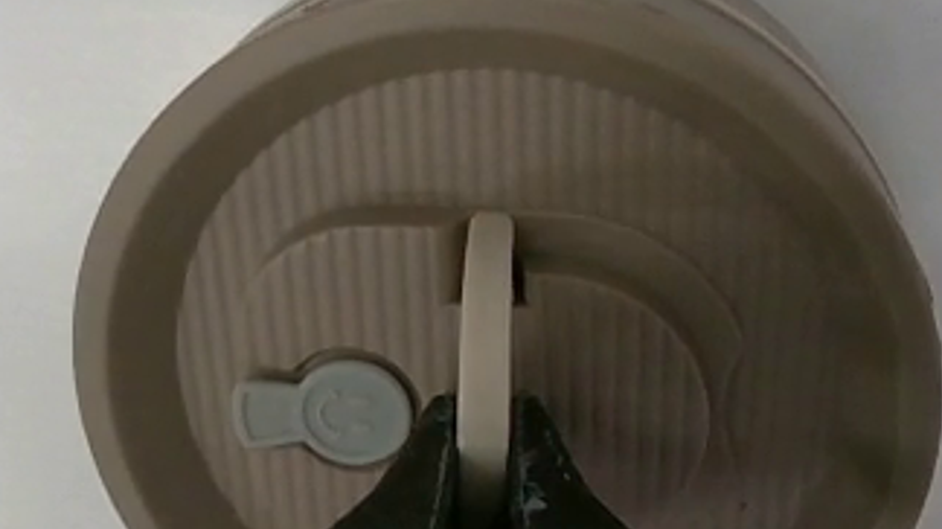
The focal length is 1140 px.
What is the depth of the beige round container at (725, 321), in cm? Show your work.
Real size ≈ 10.6 cm
Opposite edges: (88, 250), (930, 307)
Size in pixels = √((930 − 88)² + (307 − 250)²) = 844 px
Depth = focal length × real size / size in pixels = 1140 × 10.6 / 844 = 14.3 cm
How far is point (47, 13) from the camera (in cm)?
20.0
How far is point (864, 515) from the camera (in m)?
0.149
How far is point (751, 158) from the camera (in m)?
0.135
